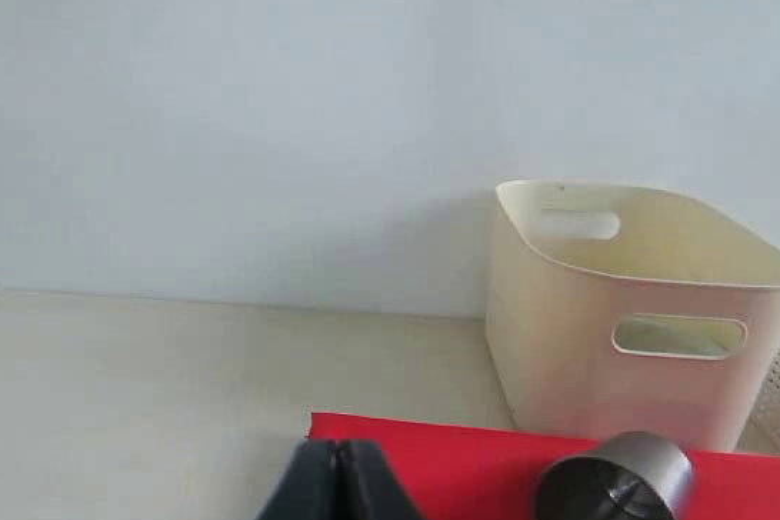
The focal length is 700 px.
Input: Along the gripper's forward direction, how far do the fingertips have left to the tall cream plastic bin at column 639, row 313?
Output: 296 millimetres
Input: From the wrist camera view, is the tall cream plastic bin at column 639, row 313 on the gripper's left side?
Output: no
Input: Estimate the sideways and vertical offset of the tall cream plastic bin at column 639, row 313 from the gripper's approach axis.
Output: right by 183 millimetres, down by 83 millimetres
